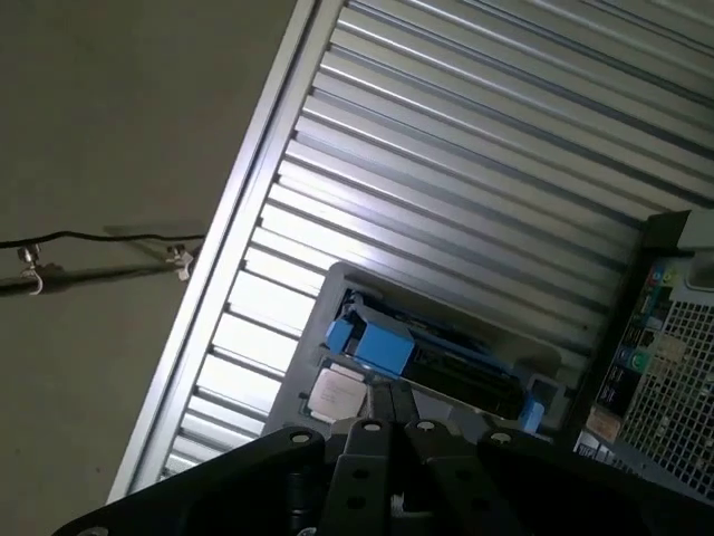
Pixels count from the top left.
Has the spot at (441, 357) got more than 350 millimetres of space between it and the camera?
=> No
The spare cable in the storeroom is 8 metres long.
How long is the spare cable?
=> The spare cable is 8 metres long.
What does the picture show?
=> A black gripper reaches over a ridged metal surface holding a grey tray of computer parts, with an open computer case on the right.
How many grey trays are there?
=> Just one.
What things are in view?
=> Black gripper, ridged metal surface, grey tray, blue and black parts, silvery square chip, computer case, black cable.
